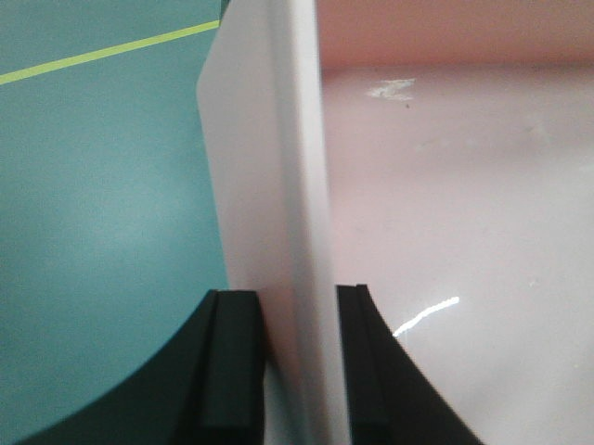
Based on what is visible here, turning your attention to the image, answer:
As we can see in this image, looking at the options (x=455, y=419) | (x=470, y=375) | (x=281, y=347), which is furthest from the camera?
(x=470, y=375)

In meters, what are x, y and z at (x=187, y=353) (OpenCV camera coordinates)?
(-0.018, 0.027, 0.084)

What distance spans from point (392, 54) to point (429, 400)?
0.596 ft

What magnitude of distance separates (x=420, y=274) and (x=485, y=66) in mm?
114

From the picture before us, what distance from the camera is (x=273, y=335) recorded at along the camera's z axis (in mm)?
100

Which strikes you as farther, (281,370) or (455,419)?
(281,370)

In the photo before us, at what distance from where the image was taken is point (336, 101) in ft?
0.748

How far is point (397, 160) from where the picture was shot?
22.6cm

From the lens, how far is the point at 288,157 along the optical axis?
0.091 m

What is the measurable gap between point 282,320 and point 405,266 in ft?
0.450

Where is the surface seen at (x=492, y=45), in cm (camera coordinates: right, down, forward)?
(10.1, -7.7, 22.7)

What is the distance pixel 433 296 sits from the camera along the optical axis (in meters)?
0.218

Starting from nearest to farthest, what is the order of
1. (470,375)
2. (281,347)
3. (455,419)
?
(455,419) < (281,347) < (470,375)

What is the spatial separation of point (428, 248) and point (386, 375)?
15.3cm

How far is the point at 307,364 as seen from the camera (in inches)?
3.29

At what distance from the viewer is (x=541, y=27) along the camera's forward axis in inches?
8.64

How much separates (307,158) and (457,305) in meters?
0.165

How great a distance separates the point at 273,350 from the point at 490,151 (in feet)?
0.586

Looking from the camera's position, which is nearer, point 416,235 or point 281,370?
point 281,370

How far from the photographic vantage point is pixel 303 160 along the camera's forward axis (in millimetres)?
84

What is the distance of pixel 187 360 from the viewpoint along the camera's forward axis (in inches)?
3.23

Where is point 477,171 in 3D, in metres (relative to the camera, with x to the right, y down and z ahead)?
(0.096, -0.016, 0.230)

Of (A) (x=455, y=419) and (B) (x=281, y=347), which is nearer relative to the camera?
(A) (x=455, y=419)
